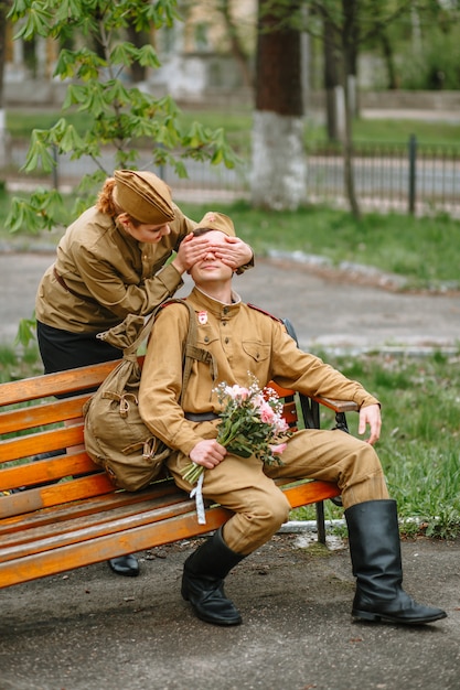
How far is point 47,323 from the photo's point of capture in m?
8.53

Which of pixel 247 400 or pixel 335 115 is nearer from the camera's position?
pixel 247 400

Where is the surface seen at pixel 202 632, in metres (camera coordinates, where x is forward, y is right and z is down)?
(7.26, -0.10, 0.99)

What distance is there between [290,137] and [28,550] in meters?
21.8

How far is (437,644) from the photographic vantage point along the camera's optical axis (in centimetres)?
698

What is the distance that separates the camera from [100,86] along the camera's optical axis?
1048cm

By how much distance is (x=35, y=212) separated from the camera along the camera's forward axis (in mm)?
10435

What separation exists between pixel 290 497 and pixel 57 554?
1014 mm

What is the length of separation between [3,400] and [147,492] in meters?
0.63

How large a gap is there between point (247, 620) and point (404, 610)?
617mm

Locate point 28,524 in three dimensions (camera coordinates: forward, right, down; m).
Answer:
(7.35, -0.71, 0.63)

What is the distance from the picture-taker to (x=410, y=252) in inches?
859

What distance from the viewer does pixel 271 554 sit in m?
8.64

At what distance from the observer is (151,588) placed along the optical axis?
8047mm

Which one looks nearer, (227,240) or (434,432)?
(227,240)

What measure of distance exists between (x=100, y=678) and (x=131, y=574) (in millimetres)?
1622

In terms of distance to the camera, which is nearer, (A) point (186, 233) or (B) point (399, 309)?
(A) point (186, 233)

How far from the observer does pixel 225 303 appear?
773cm

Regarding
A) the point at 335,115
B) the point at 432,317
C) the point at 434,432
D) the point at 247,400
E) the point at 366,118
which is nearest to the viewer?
the point at 247,400

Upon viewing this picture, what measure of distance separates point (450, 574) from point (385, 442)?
2789 mm

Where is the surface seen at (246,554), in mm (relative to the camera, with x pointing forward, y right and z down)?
(7210, 57, 720)

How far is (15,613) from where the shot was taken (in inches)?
299

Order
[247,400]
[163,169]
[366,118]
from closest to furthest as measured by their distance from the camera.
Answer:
[247,400]
[163,169]
[366,118]
